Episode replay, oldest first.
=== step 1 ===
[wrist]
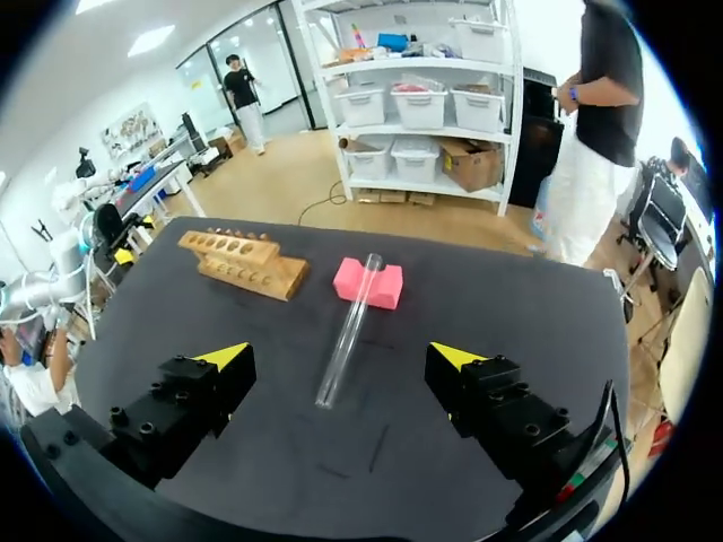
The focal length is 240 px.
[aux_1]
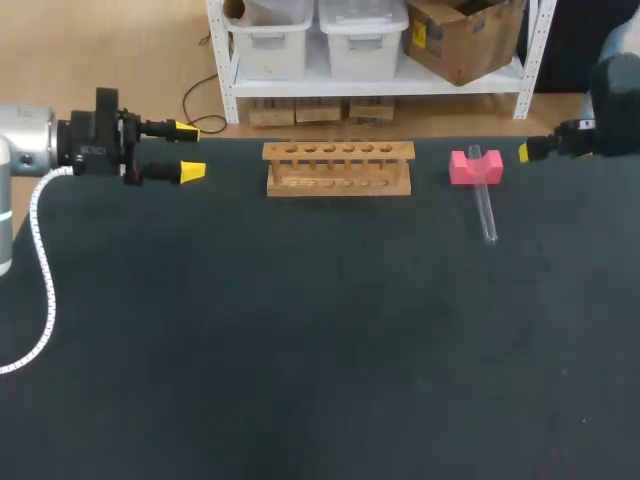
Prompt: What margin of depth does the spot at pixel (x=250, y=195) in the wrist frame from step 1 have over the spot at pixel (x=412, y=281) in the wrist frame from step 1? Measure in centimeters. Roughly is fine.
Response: 195

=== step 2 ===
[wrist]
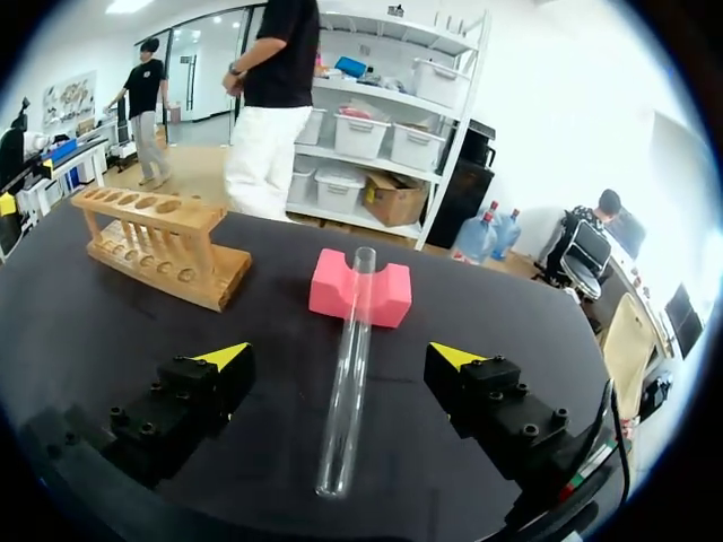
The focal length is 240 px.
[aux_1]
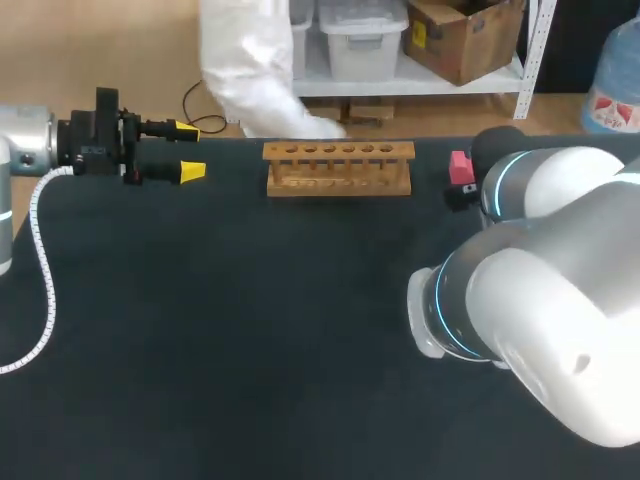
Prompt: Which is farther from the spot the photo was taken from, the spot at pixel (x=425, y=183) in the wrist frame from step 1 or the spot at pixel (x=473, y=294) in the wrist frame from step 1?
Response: spot at pixel (x=425, y=183) in the wrist frame from step 1

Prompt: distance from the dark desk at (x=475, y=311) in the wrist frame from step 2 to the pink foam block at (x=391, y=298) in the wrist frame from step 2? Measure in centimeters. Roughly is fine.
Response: 13

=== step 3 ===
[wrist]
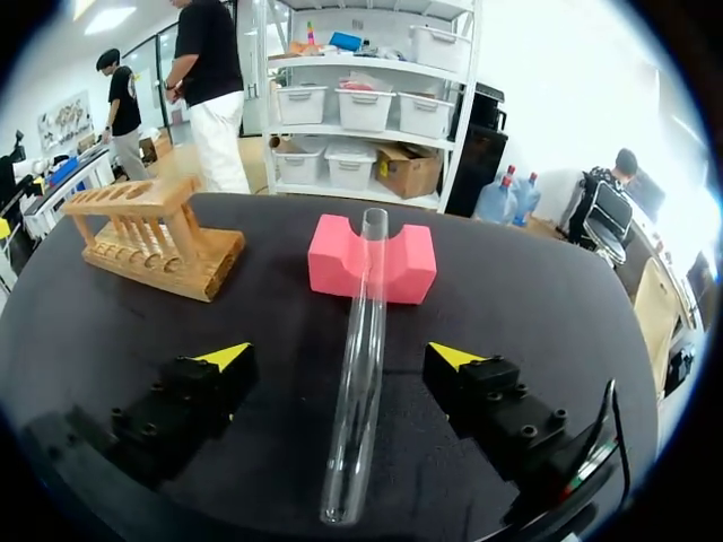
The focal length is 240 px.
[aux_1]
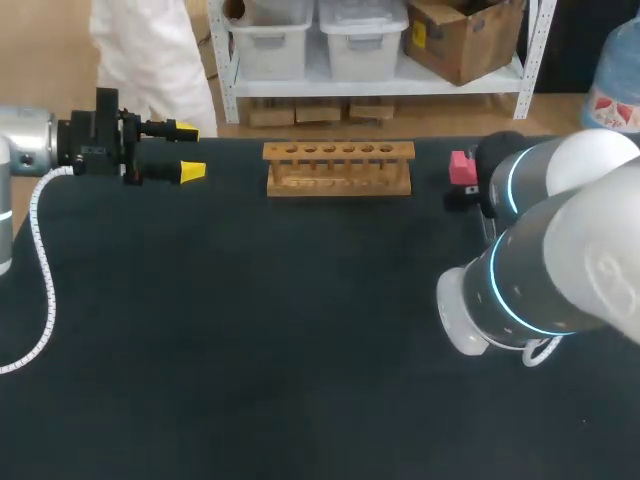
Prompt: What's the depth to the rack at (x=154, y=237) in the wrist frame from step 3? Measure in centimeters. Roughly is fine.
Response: 18

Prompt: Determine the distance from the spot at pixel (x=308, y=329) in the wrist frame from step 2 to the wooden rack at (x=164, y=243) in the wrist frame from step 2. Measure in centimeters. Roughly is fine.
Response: 18

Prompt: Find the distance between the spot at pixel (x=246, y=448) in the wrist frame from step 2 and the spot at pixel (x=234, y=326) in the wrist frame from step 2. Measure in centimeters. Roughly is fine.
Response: 10

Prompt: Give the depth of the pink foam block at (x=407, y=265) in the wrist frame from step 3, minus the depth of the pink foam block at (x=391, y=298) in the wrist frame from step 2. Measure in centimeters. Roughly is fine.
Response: -4

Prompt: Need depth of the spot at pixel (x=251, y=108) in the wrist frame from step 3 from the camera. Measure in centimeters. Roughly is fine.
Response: 268

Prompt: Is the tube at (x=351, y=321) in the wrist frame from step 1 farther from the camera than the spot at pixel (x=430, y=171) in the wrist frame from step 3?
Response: No

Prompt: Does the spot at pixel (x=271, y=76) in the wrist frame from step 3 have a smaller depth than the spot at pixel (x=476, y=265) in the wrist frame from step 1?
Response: No

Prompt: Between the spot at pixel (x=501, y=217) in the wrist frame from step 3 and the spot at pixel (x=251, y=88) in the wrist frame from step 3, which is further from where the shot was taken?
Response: spot at pixel (x=251, y=88) in the wrist frame from step 3

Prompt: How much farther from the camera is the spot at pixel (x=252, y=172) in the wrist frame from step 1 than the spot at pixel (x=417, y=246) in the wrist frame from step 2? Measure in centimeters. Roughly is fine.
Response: 109

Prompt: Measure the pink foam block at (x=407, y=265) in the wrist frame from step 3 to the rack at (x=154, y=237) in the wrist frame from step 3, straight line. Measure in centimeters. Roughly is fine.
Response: 23

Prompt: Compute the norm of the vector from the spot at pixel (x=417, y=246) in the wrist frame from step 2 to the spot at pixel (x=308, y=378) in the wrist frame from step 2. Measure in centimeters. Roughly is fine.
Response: 155

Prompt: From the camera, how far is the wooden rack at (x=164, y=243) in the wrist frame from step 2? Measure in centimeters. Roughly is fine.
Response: 20

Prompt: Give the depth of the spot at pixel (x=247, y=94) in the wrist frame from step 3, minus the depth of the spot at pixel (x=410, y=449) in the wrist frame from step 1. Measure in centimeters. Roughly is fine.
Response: 233

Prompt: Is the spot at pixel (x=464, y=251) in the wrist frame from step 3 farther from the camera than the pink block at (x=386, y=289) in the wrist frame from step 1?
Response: No

